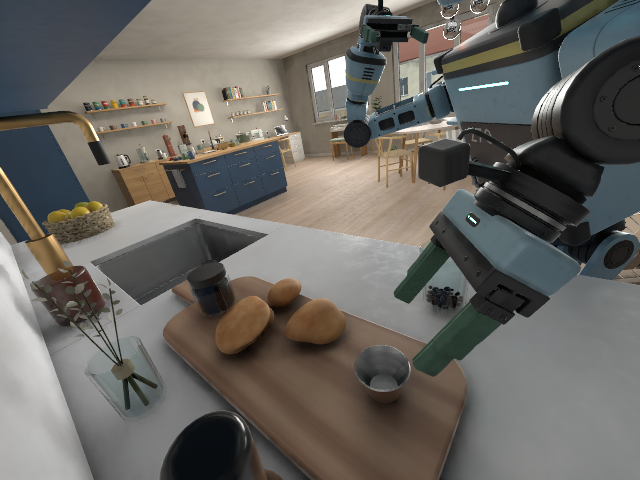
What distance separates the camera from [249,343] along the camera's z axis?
0.399m

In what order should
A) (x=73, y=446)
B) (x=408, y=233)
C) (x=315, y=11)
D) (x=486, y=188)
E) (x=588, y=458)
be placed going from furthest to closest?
1. (x=315, y=11)
2. (x=408, y=233)
3. (x=73, y=446)
4. (x=588, y=458)
5. (x=486, y=188)

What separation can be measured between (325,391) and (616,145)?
1.080ft

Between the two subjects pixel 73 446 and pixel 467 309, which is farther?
pixel 73 446

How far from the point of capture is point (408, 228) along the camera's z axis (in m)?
2.760

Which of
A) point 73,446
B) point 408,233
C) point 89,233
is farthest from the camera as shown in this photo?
point 408,233

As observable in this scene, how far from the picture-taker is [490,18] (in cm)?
453.4

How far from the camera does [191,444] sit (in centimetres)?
12.9

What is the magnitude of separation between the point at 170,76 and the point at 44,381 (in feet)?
21.593

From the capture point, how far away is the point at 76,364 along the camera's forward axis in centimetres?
46.5

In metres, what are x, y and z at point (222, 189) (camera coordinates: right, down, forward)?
(-1.380, -0.715, 3.913)

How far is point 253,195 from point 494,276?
14.326ft

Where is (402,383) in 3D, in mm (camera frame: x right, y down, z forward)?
(83, 145, 279)

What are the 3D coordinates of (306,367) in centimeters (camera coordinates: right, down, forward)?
(-1.8, 16.6, 35.9)

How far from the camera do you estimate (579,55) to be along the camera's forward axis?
1.283 feet

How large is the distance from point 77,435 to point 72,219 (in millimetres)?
1049

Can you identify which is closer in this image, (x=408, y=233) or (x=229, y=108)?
(x=408, y=233)

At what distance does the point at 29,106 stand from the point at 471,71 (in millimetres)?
1614

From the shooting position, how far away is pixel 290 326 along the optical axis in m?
0.389

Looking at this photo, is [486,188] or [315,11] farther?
[315,11]

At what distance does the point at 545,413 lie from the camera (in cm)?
28.1

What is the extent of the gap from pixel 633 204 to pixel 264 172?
426.3cm

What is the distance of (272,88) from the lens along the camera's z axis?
7.239 meters
